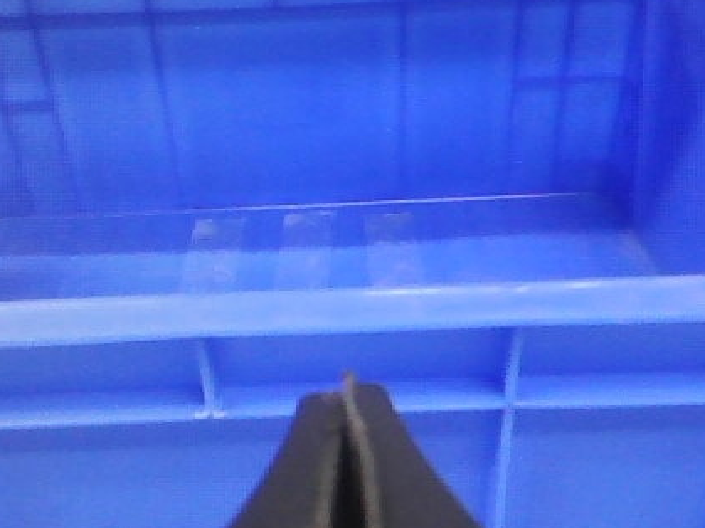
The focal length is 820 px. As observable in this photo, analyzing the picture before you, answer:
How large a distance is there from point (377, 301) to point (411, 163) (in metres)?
0.313

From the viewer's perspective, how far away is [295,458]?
3.69 inches

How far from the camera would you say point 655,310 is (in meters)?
0.167

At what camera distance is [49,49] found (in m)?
0.435

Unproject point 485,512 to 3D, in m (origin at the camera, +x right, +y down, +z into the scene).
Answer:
(0.033, 0.062, 0.210)

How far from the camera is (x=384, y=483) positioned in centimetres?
8.8

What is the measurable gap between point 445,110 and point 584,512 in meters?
0.286

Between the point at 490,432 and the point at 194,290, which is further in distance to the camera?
the point at 194,290

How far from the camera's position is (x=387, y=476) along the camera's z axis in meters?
0.090

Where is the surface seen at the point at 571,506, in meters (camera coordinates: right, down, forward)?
(0.054, 0.060, 0.210)

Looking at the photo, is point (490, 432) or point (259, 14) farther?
point (259, 14)

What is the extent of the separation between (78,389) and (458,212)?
0.323 meters

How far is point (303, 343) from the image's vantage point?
0.176m

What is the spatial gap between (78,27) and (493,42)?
220 millimetres

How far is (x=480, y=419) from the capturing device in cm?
19.1

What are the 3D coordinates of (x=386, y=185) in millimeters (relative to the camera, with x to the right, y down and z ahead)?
(20, -46, 482)

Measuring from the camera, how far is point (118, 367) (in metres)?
0.180

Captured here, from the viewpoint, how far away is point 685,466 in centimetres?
20.2

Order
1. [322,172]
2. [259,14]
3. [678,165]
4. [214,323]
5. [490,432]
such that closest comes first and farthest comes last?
[214,323] < [490,432] < [678,165] < [259,14] < [322,172]

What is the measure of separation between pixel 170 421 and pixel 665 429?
0.370 ft

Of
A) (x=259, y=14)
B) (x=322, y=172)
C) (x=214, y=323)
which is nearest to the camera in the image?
(x=214, y=323)

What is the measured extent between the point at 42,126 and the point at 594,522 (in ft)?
1.209
